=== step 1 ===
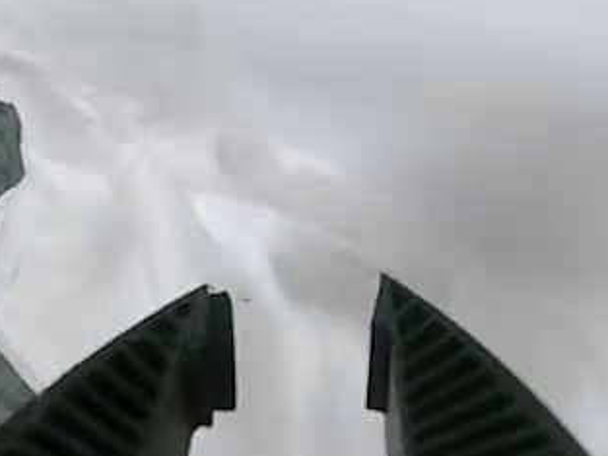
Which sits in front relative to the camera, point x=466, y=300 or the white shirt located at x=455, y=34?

the white shirt located at x=455, y=34

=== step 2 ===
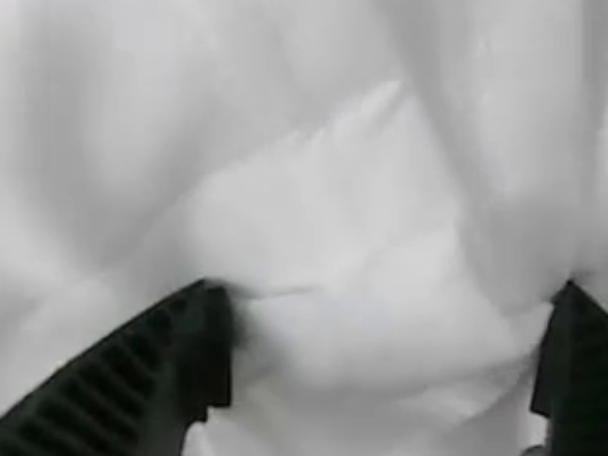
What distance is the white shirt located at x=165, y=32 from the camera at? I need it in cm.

~11.4 centimeters

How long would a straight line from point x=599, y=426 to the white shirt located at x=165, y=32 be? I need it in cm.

~7.0 centimeters

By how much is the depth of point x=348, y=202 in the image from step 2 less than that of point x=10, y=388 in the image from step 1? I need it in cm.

6.6 centimeters

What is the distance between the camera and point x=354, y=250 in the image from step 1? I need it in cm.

~14.9 centimeters

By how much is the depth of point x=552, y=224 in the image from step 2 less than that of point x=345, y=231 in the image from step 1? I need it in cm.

3.7 centimeters

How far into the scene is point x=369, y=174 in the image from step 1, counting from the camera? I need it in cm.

~14.5 centimeters

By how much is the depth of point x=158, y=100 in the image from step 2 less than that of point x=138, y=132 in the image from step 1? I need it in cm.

2.7 centimeters

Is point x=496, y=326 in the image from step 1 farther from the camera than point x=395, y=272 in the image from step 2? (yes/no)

yes

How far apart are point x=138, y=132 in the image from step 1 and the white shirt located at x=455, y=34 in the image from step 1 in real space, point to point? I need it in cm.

~5.4 centimeters

